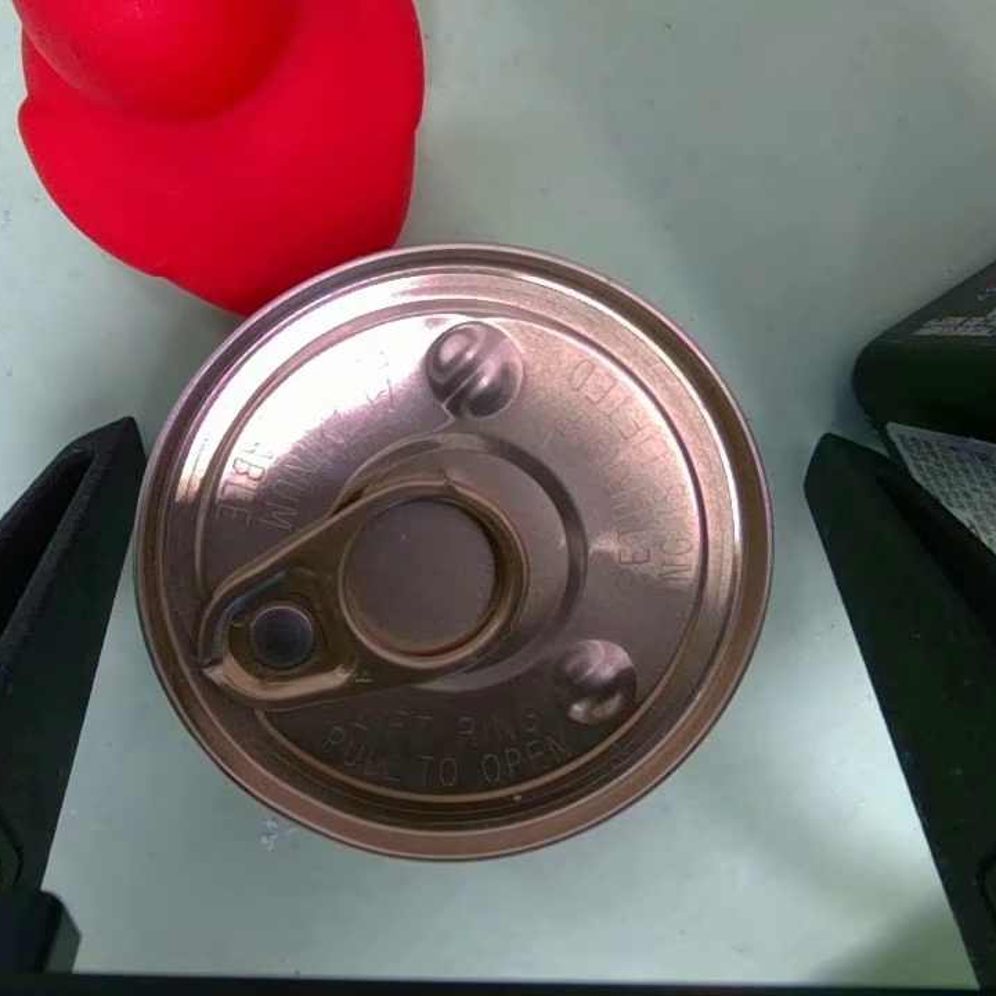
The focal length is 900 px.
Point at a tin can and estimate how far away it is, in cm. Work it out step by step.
Pixel: (453, 516)
Opposite edges: (453, 245), (453, 858)
Apparent span = 858 − 245 = 613 px
Real span ≈ 6.4 cm
Distance from the camera = focal length × real span ÷ apparent span = 900 × 6.4 ÷ 613 = 9.4 cm
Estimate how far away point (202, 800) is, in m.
0.129
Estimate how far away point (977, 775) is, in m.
0.080
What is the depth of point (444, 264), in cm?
9.2
